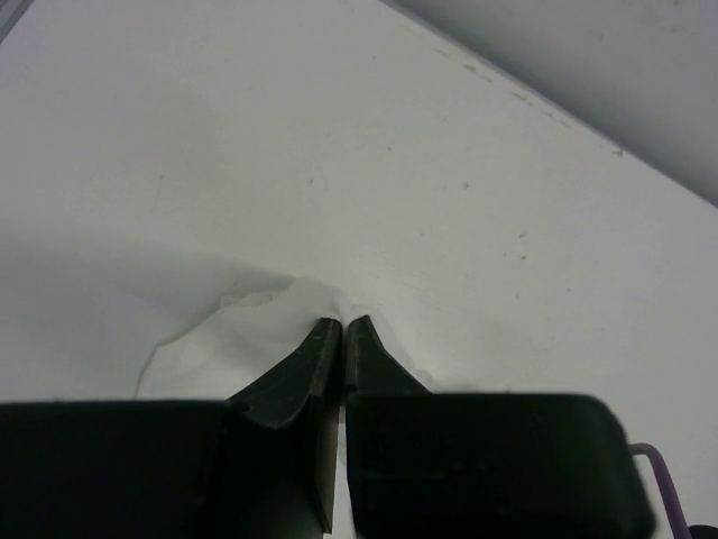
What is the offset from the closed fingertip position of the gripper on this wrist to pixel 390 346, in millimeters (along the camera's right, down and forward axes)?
(35, 56, 301)

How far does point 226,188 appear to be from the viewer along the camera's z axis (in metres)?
0.43

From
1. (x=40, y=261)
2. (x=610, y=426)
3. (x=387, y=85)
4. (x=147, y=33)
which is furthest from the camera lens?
(x=387, y=85)

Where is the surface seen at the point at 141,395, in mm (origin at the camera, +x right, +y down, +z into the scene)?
(-195, 106, 385)

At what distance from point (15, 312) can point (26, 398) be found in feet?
0.24

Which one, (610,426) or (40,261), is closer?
(610,426)

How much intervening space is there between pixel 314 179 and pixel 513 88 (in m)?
0.29

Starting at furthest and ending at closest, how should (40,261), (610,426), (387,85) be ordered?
(387,85), (40,261), (610,426)

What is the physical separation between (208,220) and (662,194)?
0.58 meters

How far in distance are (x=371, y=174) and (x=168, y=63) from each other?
0.768ft

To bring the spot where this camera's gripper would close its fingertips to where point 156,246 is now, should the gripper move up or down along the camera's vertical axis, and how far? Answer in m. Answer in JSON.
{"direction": "up", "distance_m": 0.043}

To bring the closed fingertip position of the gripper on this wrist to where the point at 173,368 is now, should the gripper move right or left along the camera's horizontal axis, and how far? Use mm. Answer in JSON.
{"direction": "left", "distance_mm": 164}

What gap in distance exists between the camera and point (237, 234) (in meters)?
0.43

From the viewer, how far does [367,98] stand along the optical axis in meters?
0.49

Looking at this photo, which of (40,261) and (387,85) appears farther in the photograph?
(387,85)

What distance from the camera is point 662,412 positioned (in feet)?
1.75

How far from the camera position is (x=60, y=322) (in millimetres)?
378

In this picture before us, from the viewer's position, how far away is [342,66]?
0.49 meters

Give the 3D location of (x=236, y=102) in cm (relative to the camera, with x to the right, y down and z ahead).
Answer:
(-13.0, -17.8, 45.0)

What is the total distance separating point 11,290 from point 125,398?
0.13m

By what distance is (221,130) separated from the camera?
0.44m

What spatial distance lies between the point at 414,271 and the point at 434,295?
0.114 ft

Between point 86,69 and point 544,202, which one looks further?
point 544,202

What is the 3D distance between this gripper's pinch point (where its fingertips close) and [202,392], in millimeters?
297

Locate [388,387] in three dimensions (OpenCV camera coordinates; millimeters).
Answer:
(5, 22, 85)

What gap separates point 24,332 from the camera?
0.37 m

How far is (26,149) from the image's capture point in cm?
39.2
